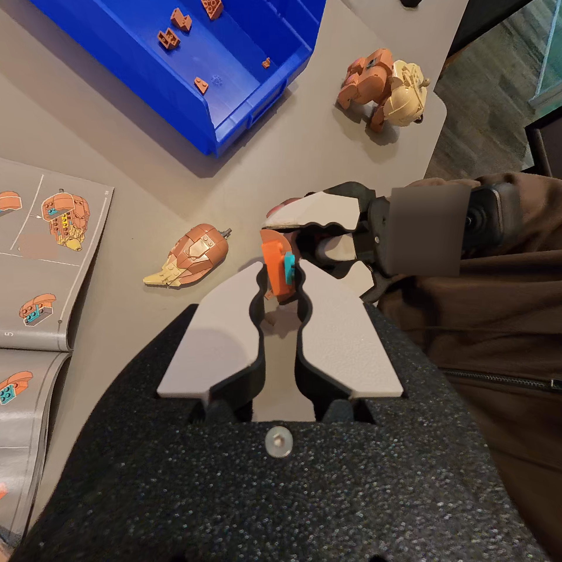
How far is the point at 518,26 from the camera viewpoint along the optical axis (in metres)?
2.198

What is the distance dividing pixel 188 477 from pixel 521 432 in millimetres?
340

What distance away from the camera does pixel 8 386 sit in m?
0.203

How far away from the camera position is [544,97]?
209.8cm

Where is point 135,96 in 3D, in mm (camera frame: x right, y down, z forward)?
(-175, -221, 282)

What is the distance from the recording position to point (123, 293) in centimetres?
26.2

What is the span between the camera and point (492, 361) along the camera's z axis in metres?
0.279

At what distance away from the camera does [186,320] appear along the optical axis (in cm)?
8.6

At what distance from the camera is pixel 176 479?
45mm

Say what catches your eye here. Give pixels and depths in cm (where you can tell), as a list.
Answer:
- blue bin (182, 85): 20.4 cm
- open instruction booklet (45, 258)
- grey table (273, 158): 33.6 cm
- smaller sub-build (194, 258): 26.0 cm

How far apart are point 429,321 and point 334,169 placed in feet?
0.890

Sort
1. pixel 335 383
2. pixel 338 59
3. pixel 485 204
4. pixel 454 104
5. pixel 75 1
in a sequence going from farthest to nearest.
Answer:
1. pixel 454 104
2. pixel 338 59
3. pixel 75 1
4. pixel 485 204
5. pixel 335 383

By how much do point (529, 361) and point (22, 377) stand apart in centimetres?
50.0

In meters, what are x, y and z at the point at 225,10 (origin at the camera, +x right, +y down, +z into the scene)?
(-0.077, -0.375, 0.327)

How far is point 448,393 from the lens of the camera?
0.206 feet

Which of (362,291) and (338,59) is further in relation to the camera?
(338,59)

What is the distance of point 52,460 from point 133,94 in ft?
1.326

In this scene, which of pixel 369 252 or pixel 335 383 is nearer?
pixel 335 383
